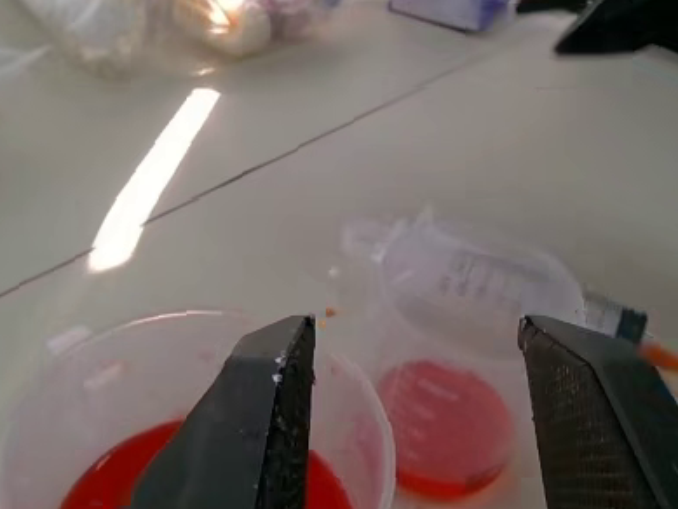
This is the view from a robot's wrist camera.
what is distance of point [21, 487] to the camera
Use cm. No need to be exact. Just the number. 17
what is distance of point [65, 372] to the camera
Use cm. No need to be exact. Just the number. 19
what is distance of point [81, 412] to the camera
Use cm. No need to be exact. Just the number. 19
